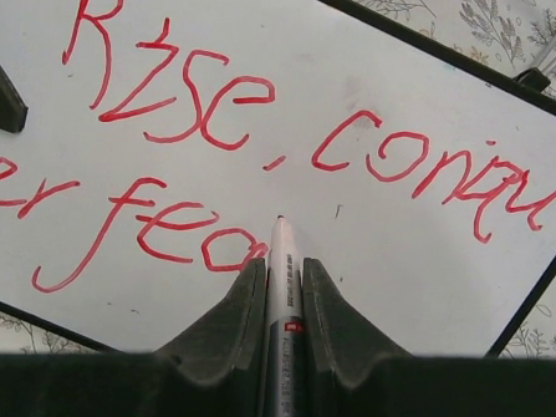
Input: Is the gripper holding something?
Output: Yes, a pen-like object
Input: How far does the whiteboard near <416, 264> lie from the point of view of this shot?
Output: 21.7 cm
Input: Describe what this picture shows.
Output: A dark gripper holds a white and grey pen-like object with a red band over a whiteboard covered in red handwriting, with a floral-patterned surface visible beyond its black edges.
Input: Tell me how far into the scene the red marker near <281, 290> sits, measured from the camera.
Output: 12.6 cm
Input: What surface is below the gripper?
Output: A whiteboard with black edges
